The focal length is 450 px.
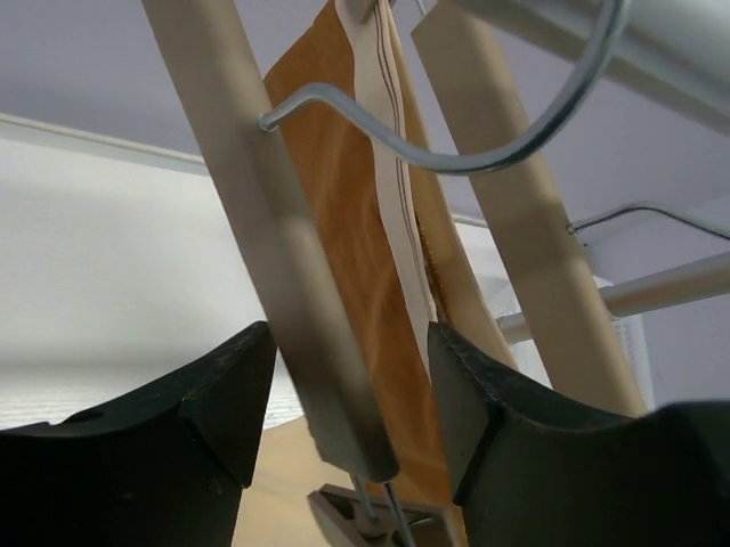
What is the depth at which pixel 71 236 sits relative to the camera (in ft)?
1.487

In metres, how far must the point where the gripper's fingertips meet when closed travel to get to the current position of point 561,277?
0.076

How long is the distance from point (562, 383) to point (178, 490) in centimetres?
13.8

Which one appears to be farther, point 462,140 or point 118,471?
point 462,140

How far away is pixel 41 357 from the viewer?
0.413 m

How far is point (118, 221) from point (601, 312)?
48.5 cm

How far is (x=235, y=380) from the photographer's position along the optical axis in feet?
0.348

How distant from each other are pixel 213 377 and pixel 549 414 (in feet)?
0.218

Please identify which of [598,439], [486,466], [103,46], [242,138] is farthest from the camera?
[103,46]

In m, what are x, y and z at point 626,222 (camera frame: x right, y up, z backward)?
(0.454, 0.101, -0.778)

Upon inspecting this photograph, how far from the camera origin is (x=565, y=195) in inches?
26.70

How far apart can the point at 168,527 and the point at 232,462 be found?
0.029 m

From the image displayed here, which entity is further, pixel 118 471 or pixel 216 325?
pixel 216 325

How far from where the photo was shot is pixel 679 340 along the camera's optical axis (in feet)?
2.319

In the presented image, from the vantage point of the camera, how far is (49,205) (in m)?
0.452

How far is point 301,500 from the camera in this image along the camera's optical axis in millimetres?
486

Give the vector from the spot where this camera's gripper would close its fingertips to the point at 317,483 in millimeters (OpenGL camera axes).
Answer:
(-51, -213, -350)

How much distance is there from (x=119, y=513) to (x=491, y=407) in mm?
59

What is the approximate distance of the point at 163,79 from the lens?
433mm

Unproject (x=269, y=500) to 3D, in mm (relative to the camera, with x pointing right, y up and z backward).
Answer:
(-105, -235, -471)

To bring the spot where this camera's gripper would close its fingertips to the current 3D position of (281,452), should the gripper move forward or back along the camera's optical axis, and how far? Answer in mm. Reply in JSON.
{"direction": "forward", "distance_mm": 342}

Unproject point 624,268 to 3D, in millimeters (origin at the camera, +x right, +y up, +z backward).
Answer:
(465, 21, -804)

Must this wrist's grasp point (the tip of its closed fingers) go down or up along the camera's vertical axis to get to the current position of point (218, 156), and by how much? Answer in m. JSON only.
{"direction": "up", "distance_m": 0.051}

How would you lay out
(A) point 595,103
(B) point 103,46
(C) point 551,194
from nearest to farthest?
1. (C) point 551,194
2. (B) point 103,46
3. (A) point 595,103

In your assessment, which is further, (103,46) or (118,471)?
(103,46)

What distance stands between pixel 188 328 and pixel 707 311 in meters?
0.740

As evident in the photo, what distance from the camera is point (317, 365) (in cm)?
12.4
